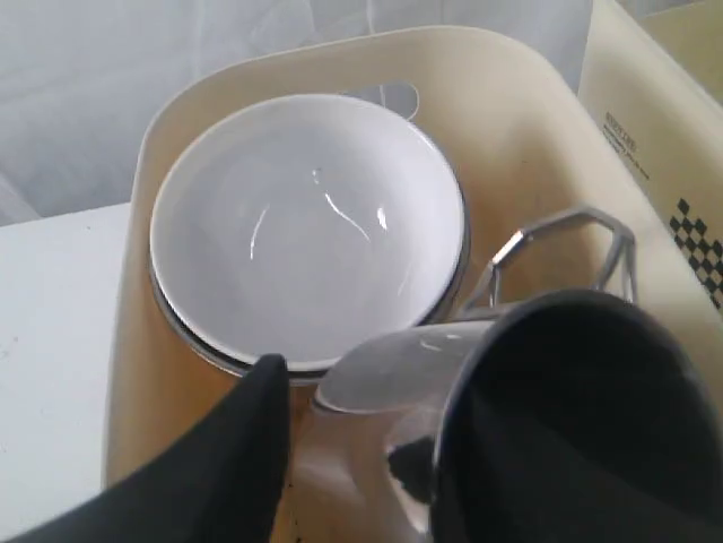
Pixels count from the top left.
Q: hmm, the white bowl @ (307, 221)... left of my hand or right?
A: Left
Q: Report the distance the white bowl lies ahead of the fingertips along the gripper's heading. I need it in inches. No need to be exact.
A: 4 inches
